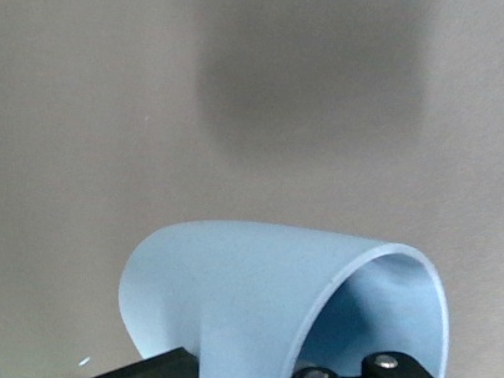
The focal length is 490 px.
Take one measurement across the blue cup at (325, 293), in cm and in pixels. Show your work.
Real size ≈ 7.2 cm
Edge pixels: (193, 354), (418, 251)
Apparent size = √((418 − 193)² + (354 − 251)²) = 247 px
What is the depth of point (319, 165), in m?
0.273
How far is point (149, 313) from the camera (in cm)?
15.8
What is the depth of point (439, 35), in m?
0.228
